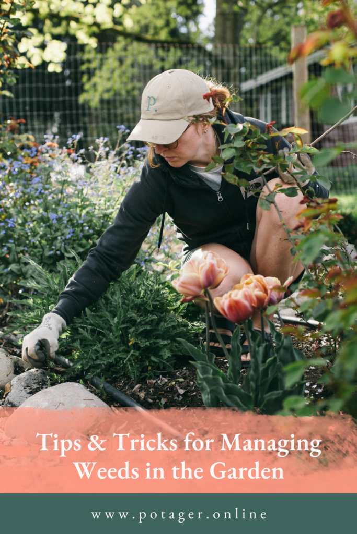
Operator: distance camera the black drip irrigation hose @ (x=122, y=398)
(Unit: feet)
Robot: 5.7
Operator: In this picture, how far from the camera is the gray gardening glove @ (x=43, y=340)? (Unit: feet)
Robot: 5.4
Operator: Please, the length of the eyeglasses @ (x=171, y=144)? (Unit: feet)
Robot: 0.4
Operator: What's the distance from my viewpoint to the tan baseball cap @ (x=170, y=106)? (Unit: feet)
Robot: 5.6
